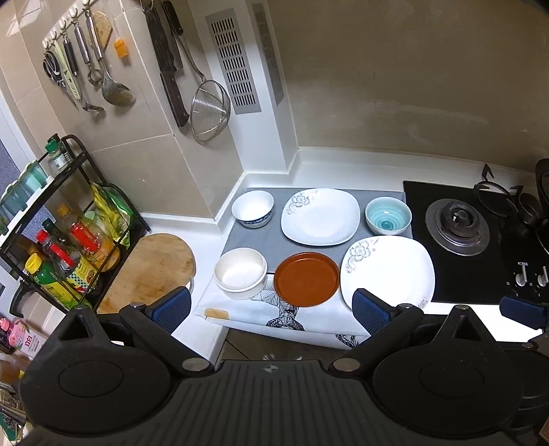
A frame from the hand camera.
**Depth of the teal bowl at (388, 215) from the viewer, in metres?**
0.641 metres.

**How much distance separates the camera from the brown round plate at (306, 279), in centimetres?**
57.4 centimetres.

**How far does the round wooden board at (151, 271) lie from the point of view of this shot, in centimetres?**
67.2 centimetres.

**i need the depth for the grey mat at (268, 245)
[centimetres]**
66.6 centimetres.

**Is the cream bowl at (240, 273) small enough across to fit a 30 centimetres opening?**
Yes.

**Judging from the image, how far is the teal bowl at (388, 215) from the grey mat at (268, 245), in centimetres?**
33.3 centimetres.

